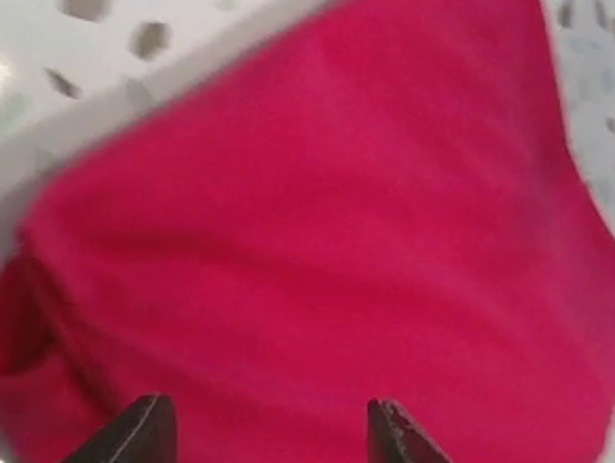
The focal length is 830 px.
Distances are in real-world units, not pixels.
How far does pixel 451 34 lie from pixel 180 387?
6.30 inches

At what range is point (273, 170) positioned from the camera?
221 millimetres

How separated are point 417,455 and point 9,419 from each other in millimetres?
107

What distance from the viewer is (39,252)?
0.172 m

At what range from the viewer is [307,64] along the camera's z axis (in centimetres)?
23.9

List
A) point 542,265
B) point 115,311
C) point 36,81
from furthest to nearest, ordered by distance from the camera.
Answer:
1. point 542,265
2. point 36,81
3. point 115,311

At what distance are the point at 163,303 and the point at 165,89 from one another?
0.067m

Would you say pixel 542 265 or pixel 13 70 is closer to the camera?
pixel 13 70

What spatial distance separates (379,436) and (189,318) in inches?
3.57

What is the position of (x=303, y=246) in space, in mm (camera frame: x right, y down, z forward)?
(-1, 4, 227)

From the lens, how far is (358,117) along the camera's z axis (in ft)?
0.818

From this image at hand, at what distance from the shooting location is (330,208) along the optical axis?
23.5cm

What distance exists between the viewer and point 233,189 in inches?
8.29

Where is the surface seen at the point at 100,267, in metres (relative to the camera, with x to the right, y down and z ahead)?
(-0.046, 0.008, 0.184)

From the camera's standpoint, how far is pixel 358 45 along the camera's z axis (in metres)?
0.256

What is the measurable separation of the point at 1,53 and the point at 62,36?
0.058 feet

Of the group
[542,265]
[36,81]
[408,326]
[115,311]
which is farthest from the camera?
[542,265]

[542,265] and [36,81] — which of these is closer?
[36,81]

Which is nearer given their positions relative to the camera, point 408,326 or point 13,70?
point 13,70

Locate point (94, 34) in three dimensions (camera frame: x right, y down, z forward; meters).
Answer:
(-0.055, -0.051, 0.217)

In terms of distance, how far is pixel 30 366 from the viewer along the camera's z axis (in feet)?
0.590

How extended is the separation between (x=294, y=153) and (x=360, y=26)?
0.056 metres

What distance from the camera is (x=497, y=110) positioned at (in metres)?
0.302
